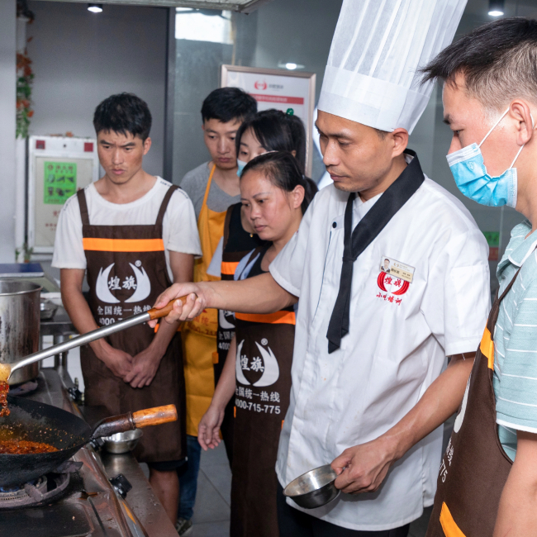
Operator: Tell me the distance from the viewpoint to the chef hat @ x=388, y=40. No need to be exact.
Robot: 81 inches
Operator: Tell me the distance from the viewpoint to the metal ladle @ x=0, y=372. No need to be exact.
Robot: 83 inches
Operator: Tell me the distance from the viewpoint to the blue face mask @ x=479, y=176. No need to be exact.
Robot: 63 inches
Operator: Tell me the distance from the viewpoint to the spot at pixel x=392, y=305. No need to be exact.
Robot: 81 inches
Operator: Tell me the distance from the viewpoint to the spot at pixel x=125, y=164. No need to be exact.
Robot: 114 inches
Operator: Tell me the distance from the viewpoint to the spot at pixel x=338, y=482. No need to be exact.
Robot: 78 inches
